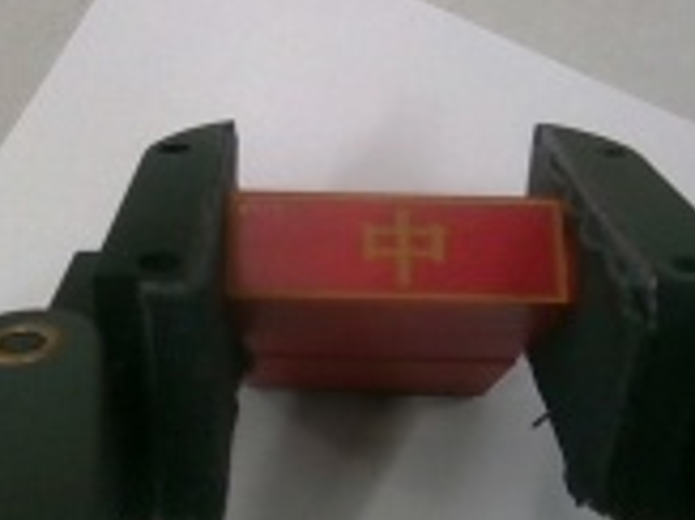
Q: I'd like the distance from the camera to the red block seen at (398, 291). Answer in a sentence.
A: As far as I can tell, the red block seen at (398, 291) is 9.5 cm from the camera.
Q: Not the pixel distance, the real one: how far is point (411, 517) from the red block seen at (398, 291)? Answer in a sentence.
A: Taking depth into account, point (411, 517) and the red block seen at (398, 291) are 3.9 cm apart.
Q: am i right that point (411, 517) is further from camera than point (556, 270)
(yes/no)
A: Yes.
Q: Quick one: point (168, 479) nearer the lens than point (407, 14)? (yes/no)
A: Yes.
